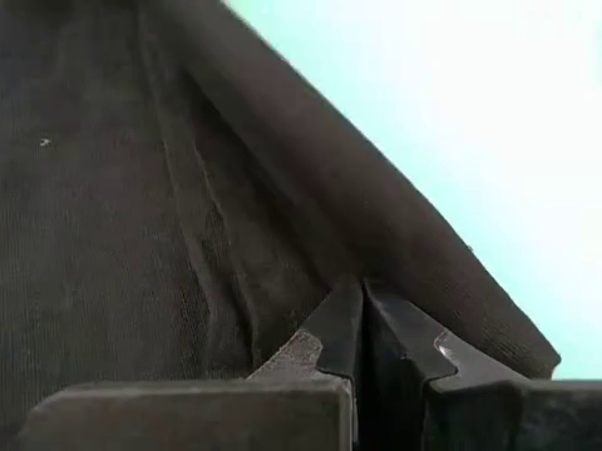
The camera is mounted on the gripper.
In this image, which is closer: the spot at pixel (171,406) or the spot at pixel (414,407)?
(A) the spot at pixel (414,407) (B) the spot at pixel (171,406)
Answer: (B)
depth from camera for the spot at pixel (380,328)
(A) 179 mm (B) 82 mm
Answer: (B)
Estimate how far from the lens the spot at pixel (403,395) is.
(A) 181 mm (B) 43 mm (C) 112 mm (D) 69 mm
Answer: (D)
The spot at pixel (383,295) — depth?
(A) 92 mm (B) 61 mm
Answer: (A)
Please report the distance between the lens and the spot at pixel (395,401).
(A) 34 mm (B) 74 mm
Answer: (B)
